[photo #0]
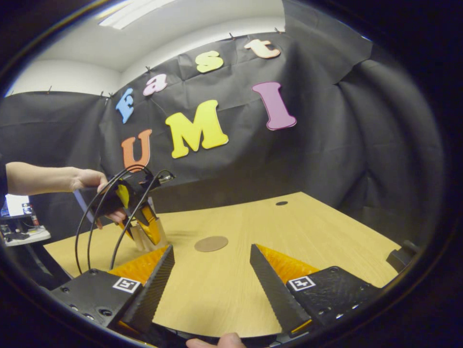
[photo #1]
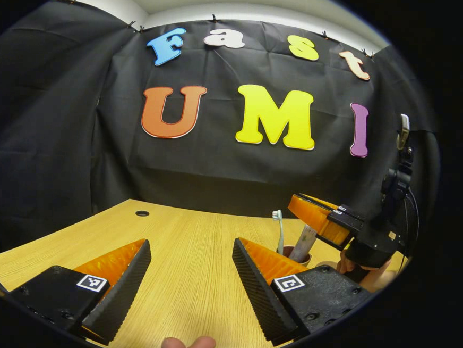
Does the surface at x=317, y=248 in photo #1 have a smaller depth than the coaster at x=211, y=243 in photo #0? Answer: no
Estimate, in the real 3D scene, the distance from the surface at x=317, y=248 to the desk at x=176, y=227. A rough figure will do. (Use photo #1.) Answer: 447 mm
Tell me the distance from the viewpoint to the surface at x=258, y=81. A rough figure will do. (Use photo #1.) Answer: 666 mm
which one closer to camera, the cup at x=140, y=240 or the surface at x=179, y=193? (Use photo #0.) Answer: the cup at x=140, y=240
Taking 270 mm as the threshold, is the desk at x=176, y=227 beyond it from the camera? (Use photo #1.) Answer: yes
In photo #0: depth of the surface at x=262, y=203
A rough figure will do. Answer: 684 mm
